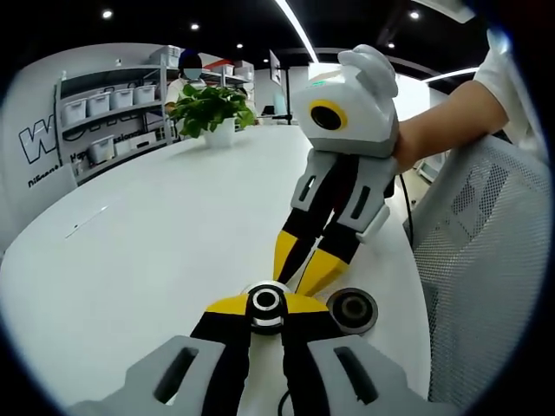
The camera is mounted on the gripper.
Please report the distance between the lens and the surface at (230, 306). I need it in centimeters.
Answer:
approximately 9.0 cm
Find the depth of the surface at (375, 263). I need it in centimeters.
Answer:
approximately 17.1 cm
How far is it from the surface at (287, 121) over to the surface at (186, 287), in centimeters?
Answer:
approximately 216.1 cm
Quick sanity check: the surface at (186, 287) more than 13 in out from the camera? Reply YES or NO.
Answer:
NO
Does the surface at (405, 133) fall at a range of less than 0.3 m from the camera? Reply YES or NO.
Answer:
YES
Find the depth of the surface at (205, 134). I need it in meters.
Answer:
approximately 0.701 m
